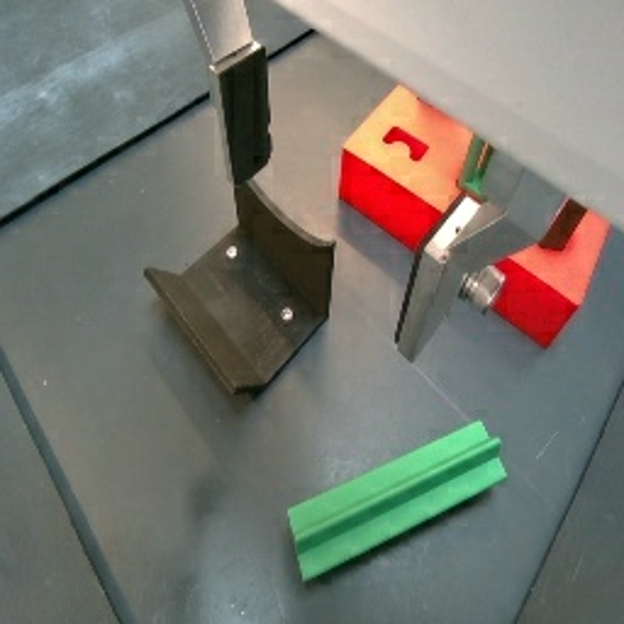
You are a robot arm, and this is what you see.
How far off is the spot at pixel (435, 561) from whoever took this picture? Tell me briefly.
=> Somewhere near 10.1 inches.
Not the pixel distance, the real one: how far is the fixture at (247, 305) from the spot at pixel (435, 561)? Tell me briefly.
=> Just about 8.2 inches.
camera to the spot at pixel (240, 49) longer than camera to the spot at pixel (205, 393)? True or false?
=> False
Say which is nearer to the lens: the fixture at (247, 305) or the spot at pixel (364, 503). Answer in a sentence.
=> The spot at pixel (364, 503) is closest.
